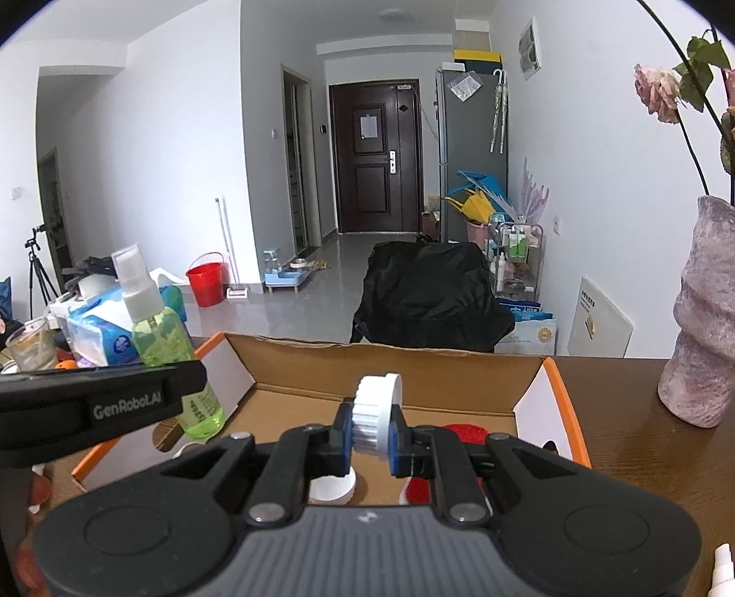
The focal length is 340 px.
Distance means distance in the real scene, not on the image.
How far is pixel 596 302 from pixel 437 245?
67.8cm

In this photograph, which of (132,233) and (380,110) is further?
(380,110)

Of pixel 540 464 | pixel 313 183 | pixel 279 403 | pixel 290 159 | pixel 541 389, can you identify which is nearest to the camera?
pixel 540 464

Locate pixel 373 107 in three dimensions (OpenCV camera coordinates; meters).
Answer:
(0.055, -2.912, 3.740)

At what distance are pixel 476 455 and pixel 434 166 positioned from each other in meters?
4.557

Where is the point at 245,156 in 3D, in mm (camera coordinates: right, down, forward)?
(-949, -1337, 2242)

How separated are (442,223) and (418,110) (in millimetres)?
2103

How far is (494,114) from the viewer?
2.179 meters

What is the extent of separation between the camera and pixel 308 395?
0.355m

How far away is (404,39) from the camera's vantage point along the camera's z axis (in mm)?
3012

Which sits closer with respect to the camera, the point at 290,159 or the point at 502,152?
the point at 502,152

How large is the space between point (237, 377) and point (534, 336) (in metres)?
1.394

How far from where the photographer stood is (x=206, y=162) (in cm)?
226.6

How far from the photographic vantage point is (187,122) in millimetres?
2107

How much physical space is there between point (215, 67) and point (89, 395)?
9.763 feet

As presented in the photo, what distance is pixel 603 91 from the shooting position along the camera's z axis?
0.735 metres

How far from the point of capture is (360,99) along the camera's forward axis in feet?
12.163

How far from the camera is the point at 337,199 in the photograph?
4.409 meters

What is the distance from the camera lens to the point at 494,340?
3.539 feet

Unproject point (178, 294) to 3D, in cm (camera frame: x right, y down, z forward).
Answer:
(-23.5, -4.6, 37.3)

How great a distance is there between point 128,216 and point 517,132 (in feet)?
11.349

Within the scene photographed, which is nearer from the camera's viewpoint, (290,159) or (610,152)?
(610,152)

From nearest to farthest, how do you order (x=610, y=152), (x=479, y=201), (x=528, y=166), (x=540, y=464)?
1. (x=540, y=464)
2. (x=610, y=152)
3. (x=528, y=166)
4. (x=479, y=201)
